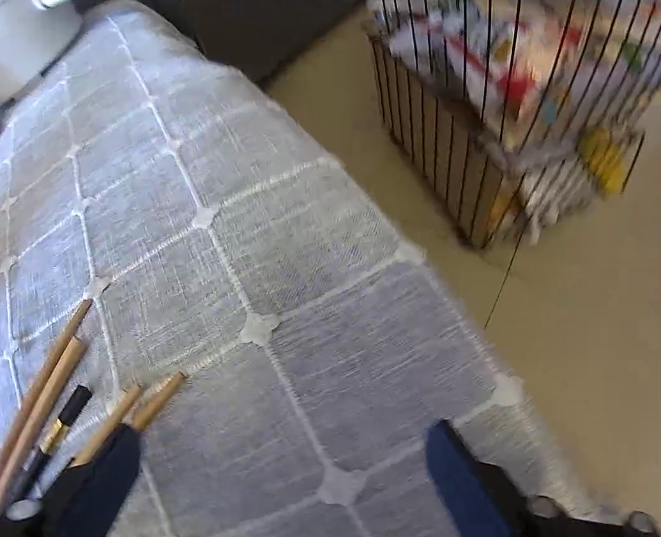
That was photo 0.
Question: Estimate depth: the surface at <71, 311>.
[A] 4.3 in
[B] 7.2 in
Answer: B

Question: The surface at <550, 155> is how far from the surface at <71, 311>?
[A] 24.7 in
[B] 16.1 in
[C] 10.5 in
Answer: B

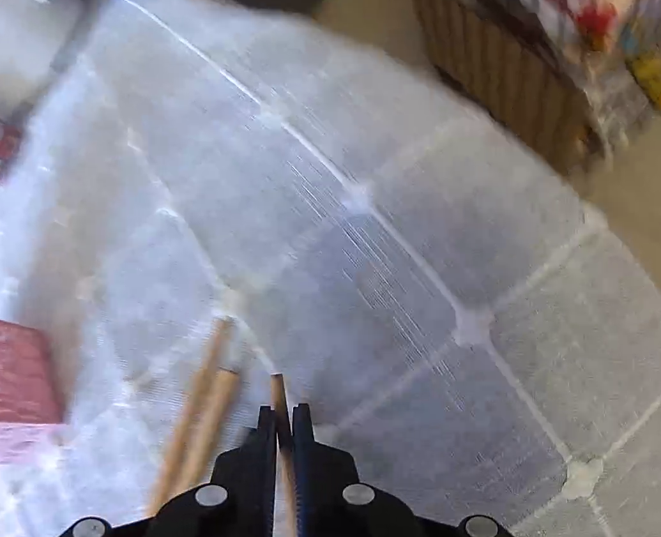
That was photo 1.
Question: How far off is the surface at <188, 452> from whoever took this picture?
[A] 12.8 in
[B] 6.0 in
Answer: B

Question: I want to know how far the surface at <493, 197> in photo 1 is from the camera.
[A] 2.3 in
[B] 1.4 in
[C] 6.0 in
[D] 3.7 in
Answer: C

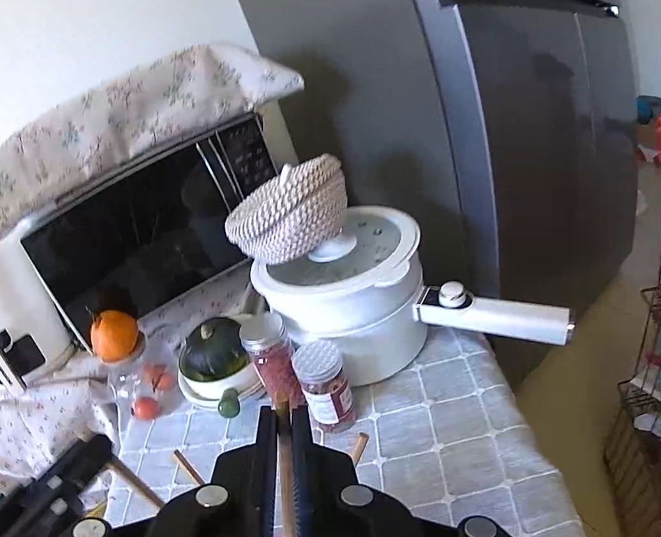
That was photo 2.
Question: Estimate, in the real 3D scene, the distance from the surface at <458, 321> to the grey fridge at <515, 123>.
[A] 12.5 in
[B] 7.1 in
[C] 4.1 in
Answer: A

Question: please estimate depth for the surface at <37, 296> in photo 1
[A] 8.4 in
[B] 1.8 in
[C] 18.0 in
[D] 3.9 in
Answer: A

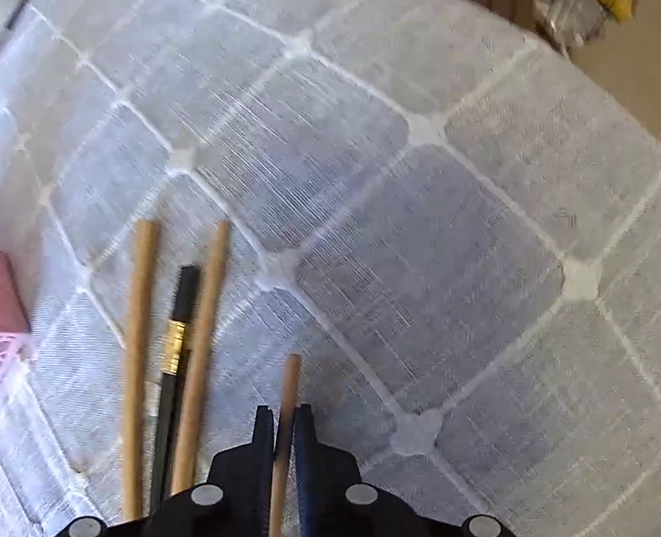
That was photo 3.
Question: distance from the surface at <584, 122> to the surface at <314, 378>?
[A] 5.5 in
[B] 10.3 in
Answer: A

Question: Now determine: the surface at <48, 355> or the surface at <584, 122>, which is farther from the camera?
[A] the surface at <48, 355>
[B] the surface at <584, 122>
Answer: A

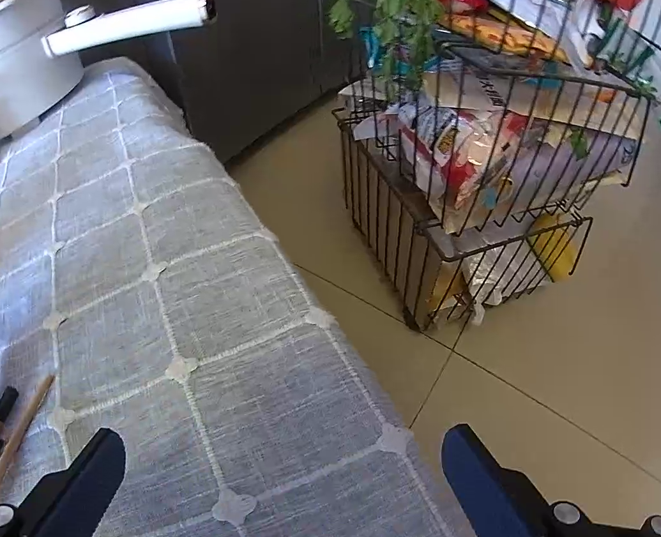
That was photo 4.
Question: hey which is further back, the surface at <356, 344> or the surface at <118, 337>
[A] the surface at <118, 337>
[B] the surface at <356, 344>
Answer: B

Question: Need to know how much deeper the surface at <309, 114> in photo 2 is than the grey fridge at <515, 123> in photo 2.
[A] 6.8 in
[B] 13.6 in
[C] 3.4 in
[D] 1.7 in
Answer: B

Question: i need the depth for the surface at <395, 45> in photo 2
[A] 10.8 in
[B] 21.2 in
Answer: B

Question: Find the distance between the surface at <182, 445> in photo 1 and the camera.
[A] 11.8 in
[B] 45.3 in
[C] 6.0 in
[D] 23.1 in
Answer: C

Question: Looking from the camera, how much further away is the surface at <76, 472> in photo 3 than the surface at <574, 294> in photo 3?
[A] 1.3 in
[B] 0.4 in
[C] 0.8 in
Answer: A

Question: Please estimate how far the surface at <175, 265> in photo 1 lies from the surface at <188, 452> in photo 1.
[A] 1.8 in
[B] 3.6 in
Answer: B

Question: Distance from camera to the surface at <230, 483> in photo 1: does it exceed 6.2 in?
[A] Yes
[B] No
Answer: B

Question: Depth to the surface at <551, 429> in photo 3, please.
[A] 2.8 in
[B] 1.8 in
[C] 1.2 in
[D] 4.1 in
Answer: D

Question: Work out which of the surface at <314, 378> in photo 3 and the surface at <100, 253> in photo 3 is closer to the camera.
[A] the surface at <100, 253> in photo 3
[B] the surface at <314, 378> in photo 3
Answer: B

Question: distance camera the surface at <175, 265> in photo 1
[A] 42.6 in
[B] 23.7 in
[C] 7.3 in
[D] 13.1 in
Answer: C

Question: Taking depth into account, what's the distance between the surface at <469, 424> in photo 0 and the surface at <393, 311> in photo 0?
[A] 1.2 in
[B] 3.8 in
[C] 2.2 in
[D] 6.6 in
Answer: C

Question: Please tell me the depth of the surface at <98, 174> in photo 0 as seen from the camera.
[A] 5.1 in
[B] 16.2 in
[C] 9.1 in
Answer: C

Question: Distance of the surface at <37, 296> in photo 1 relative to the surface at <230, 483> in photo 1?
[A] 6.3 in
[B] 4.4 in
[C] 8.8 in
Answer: C

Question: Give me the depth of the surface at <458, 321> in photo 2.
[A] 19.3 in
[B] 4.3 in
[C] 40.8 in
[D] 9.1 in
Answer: A

